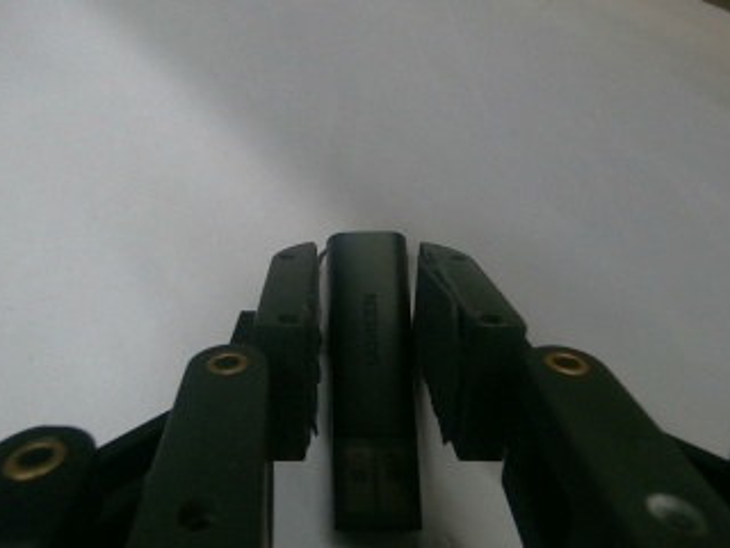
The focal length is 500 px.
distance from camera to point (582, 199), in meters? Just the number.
0.13
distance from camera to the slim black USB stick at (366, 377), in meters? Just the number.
0.09
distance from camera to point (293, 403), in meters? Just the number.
0.07
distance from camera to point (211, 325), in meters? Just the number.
0.11
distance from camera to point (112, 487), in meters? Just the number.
0.06
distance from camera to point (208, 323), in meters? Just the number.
0.11
